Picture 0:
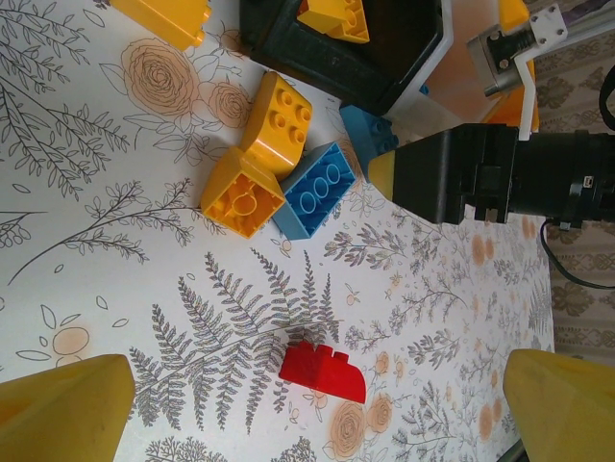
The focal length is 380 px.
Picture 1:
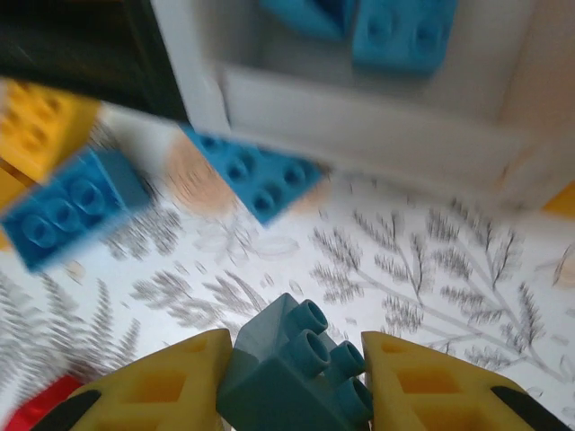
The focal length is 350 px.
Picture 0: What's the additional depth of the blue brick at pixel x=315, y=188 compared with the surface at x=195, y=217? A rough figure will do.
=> 4cm
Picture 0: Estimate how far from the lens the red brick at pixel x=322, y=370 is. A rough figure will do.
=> 21cm
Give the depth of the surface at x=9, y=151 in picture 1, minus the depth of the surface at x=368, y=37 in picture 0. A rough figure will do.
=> -11cm
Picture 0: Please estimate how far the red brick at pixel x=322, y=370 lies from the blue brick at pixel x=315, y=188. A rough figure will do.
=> 11cm
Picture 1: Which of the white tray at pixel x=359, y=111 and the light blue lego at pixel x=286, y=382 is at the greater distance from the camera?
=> the white tray
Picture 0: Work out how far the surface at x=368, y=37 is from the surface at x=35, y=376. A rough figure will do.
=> 28cm
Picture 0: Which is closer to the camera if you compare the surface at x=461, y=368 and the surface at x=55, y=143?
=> the surface at x=55, y=143
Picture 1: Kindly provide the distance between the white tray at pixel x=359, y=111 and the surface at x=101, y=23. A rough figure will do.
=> 9cm
